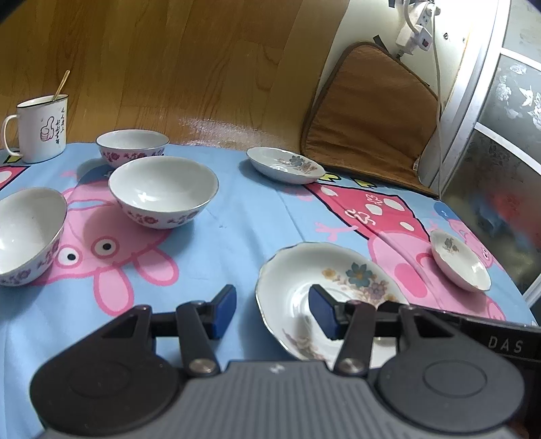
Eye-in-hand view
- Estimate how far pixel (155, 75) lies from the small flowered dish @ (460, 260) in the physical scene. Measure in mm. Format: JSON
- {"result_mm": 555}
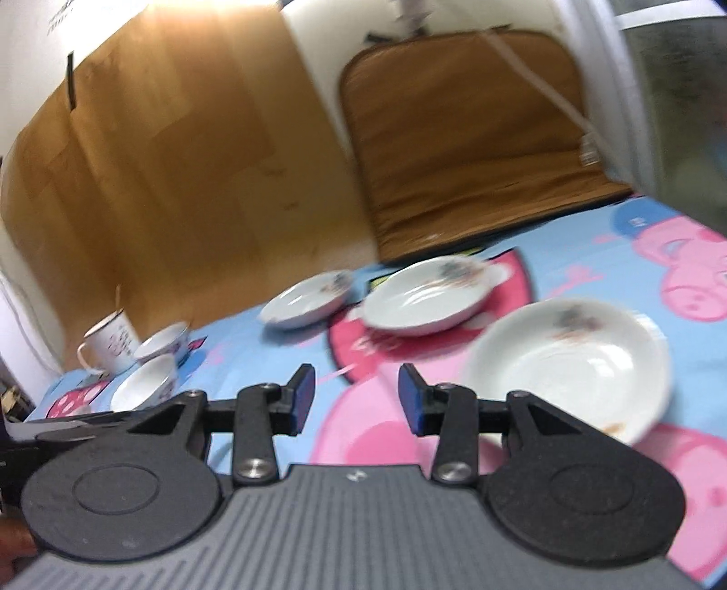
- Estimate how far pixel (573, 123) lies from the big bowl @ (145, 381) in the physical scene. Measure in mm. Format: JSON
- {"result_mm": 673}
